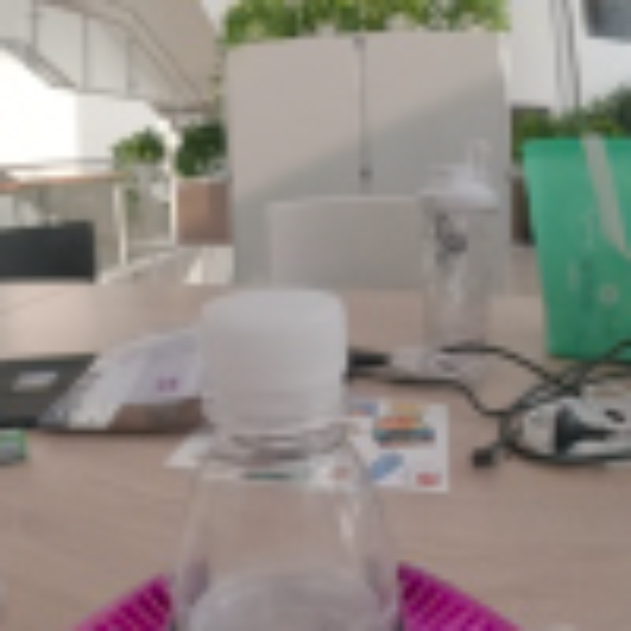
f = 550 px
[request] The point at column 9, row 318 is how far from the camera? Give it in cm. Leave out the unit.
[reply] 84
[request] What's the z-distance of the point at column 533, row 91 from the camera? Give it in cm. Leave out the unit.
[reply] 624
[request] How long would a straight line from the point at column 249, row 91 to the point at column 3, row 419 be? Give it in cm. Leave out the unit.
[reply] 275
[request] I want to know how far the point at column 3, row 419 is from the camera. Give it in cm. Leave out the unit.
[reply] 44
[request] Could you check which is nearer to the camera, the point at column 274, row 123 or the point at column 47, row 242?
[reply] point at column 47, row 242
